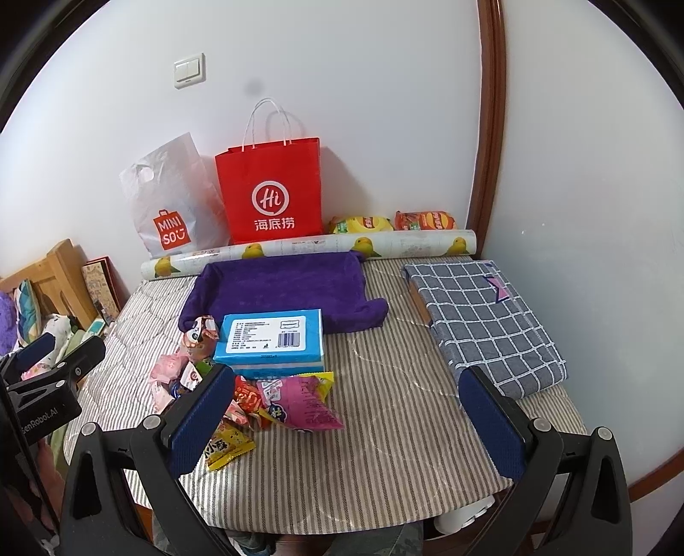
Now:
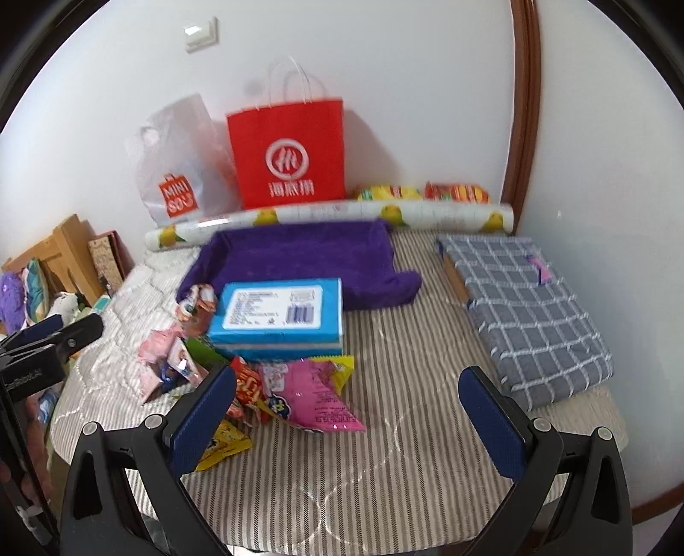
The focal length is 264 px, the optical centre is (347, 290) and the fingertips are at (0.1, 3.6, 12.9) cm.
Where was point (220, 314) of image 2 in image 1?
[223, 341]
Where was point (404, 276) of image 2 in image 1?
[374, 303]
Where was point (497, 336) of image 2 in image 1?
[452, 351]
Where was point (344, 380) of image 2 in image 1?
[327, 391]
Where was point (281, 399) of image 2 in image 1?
[279, 406]
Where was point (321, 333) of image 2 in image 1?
[306, 354]
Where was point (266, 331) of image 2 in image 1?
[262, 354]
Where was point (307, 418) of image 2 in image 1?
[299, 420]
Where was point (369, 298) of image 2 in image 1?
[344, 324]
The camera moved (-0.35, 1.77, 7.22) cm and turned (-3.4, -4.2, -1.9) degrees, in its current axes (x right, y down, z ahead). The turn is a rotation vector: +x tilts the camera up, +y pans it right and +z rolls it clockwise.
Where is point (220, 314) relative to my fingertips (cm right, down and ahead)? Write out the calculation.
Match in image 1: (223, 341)
Lens distortion: too large to triangulate
Depth ≈ 28.9 cm
Right of the camera ≈ -15.1 cm
Down from the camera ≈ 2.8 cm
From the fingertips = (right, down, depth) − fingertips = (-15.1, 2.8, 28.9) − (0.1, 3.6, 12.9) = (-15.2, -0.8, 16.0) cm
Would the fingertips close on that exact spot? no
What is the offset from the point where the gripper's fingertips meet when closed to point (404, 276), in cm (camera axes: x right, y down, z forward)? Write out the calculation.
Match in image 1: (374, 303)
Lens distortion: small
Without the rotation = (374, 303) rotated by (3.4, 4.2, 1.9) degrees = (394, 289)
Shift in y = 289 − 276 = 13 px
Pixels from centre = 289 − 290 = -1 px
Depth = (focal length × move down − pixels from centre × move ahead) / shift = (264 × 1.77 − (-1) × 7.22) / 13 = (467.28 − (-7.22)) / 13 = 474.5 / 13 = 36.5 cm
Right of the camera = (x − centre x) × depth / focal length = (404 − 347) × 36.5 / 264 = 7.9 cm
Down from the camera = (y − centre y) × depth / focal length = (276 − 290) × 36.5 / 264 = -1.9 cm
From the fingertips = (right, down, depth) − fingertips = (7.9, -1.9, 36.5) − (0.1, 3.6, 12.9) = (7.8, -5.5, 23.6) cm
Would the fingertips close on that exact spot? no
